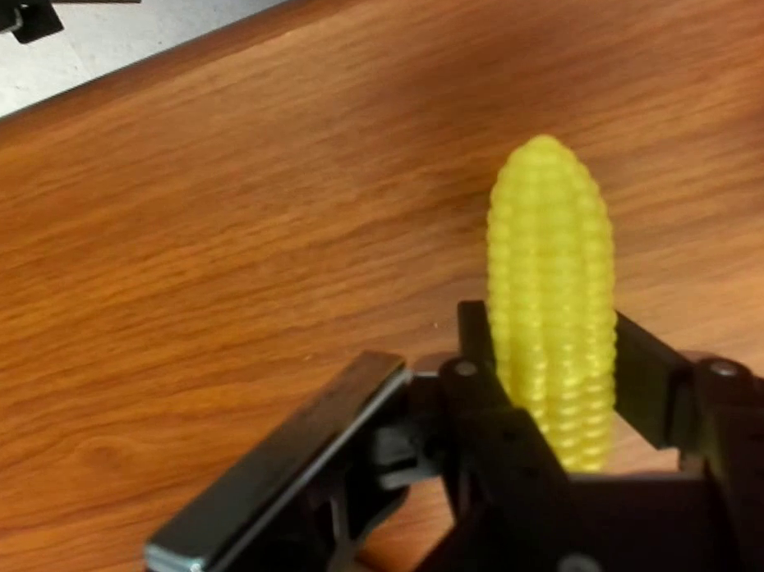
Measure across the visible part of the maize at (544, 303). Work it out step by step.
Real size ≈ 3.0 cm
Edge pixels: (487, 303), (614, 303)
Size in the image = 614 - 487 = 127 px
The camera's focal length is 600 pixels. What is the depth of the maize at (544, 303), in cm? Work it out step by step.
Depth = focal length × real size / size in the image = 600 × 3.0 / 127 = 14.2 cm
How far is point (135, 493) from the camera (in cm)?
24.7
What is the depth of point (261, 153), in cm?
18.3
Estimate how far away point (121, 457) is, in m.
0.238
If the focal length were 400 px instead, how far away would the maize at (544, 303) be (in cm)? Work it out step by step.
Depth = focal length × real size / size in the image = 400 × 3.0 / 127 = 9.4 cm
